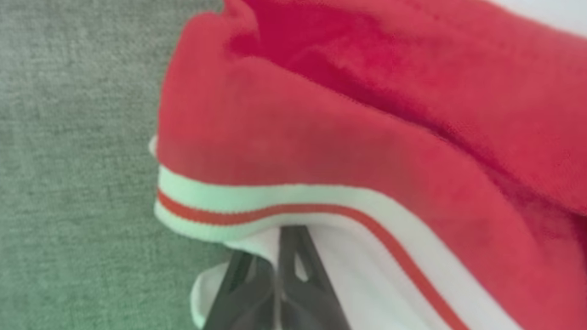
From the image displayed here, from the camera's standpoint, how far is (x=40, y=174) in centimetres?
8.9

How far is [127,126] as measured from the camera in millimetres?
91

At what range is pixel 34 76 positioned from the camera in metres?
0.09

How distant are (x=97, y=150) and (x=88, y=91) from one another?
1.3 centimetres

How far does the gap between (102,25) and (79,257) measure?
0.05 metres

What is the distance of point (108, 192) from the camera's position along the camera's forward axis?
3.63 inches

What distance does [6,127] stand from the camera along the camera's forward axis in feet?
0.29

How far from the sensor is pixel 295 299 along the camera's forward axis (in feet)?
0.24

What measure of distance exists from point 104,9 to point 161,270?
0.194 feet

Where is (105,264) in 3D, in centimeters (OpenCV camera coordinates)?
(-4.4, 2.3, 9.4)

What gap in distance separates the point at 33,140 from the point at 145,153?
2.4cm

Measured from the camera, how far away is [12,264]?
0.298 feet

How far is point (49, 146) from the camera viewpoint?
0.09 metres

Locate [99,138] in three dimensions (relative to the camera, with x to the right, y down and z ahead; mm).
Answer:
(-43, -6, 91)

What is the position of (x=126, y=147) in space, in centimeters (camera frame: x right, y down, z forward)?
(-3.7, -0.4, 9.2)

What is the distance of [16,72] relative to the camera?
8.6 cm

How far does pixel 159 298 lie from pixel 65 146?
0.04 m
